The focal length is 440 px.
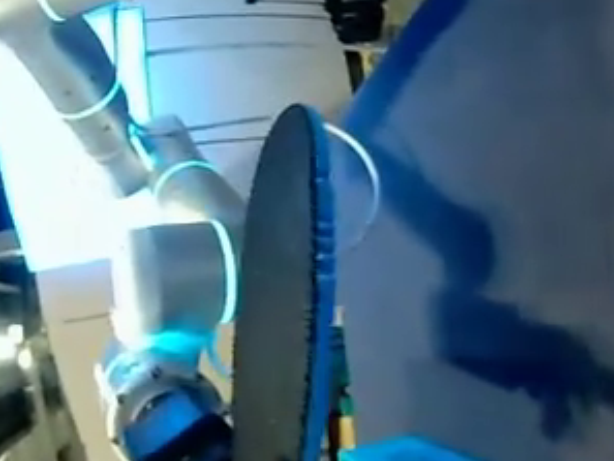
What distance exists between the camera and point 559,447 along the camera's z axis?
0.367 meters

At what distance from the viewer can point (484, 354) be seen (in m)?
0.509

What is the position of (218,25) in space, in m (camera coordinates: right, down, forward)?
(-0.467, -1.187, 2.263)

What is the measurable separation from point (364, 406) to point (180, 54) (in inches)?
80.54

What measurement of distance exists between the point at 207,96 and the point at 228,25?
46.5cm

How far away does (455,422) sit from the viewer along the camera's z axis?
1.849 feet

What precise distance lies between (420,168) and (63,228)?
155.7 cm

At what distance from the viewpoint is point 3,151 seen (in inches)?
55.36

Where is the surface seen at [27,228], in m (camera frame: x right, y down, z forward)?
(-1.164, -0.067, 1.586)

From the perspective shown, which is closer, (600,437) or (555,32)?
(600,437)

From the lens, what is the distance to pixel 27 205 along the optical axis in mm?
1546

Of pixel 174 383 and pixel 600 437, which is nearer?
pixel 174 383

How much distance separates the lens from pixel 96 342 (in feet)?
6.682

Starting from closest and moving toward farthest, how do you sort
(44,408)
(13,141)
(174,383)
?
(174,383)
(13,141)
(44,408)

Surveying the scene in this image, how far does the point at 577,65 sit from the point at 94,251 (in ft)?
6.063

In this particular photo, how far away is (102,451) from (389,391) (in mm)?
2121

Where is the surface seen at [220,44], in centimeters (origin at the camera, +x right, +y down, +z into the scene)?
(-45.4, -106.4, 227.0)

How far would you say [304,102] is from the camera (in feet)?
7.784

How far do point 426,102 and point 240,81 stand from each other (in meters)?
1.865

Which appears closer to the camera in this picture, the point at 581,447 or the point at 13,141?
the point at 581,447

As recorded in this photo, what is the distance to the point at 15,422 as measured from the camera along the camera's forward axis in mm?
4498

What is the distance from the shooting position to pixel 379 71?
732 millimetres

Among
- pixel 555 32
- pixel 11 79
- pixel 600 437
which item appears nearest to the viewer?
pixel 600 437
